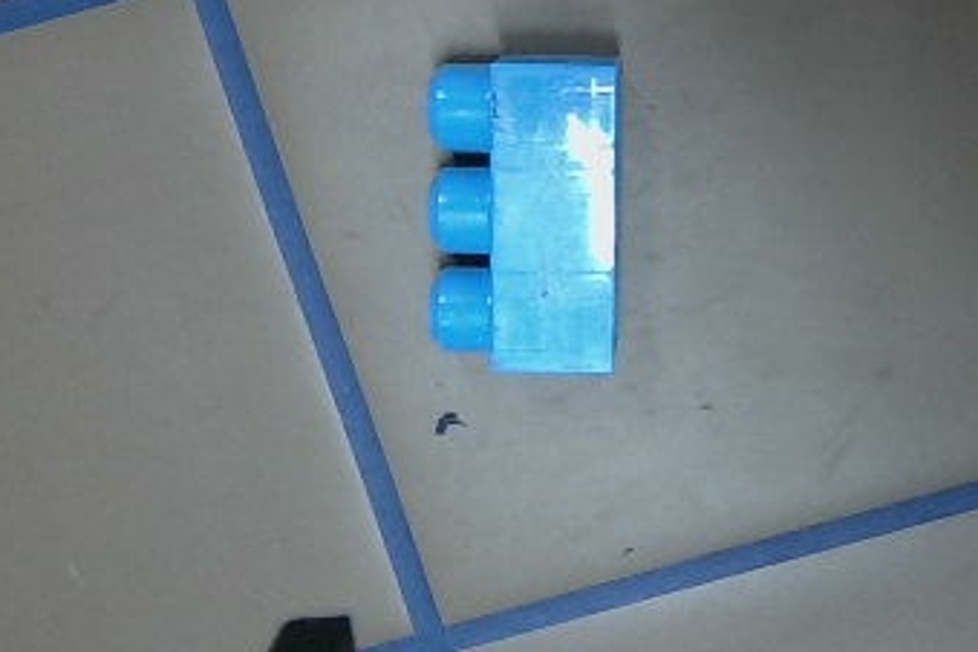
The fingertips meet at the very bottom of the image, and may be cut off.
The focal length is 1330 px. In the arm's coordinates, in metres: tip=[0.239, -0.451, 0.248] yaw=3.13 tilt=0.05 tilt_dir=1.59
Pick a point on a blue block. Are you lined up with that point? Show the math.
Blue block: at (535, 212)
Where the gripper would land: (707, 217)
Offset right in the image ≈ -0.050 m
Offset up in the image ≈ 0.007 m
Image right, in the arm's axes = (cos(yaw), sin(yaw)) = (cos(3.13), sin(3.13)) = (-1.000, 0.012)
Image up, in the arm's axes = (-sin(yaw), cos(yaw)) = (-0.012, -1.000)
Move = offset right · image right + offset up · image up = -0.050 · (-1.000, 0.012) + 0.007 · (-0.012, -1.000) = (0.050, -0.008) m
New position = tip + move = (0.239, -0.451) + (0.050, -0.008) = (0.289, -0.459) m
Length of the move = √(0.050² + (-0.008)²) = 0.051 m
Lined up (within 0.02 m)? 0.051 ≥ 0.02, so no
